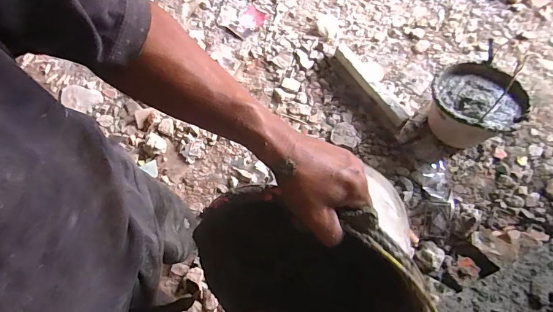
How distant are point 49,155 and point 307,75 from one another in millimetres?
1194

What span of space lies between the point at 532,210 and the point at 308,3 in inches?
44.41

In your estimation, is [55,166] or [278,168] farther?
[278,168]

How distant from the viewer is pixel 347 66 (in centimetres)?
131.3

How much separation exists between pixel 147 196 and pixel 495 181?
1132 millimetres

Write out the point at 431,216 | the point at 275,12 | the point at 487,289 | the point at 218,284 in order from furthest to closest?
the point at 275,12 > the point at 431,216 > the point at 487,289 > the point at 218,284

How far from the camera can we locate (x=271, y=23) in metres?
1.467

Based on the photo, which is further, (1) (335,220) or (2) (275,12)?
(2) (275,12)

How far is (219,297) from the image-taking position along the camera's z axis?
0.506 metres

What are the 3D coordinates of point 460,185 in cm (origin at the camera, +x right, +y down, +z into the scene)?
(62.0, 10.0, 119.9)

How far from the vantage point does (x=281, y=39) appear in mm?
1426

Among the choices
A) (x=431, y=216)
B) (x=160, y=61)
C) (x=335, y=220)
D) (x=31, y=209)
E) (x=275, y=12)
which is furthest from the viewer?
(x=275, y=12)

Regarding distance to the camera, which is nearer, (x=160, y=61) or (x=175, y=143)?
(x=160, y=61)

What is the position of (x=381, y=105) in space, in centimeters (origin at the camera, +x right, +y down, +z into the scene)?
(36.5, -17.6, 124.2)

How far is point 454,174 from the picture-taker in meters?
1.207

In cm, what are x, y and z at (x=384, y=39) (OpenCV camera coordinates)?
(42.5, -45.9, 140.8)

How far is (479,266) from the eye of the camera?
1076 mm

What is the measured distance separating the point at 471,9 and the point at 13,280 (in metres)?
1.723

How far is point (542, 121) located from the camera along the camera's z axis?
4.125 ft

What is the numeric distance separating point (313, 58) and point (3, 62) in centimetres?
124.3

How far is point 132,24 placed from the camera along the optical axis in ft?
0.894

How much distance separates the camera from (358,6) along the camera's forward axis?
1489mm

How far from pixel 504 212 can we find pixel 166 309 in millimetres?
1127
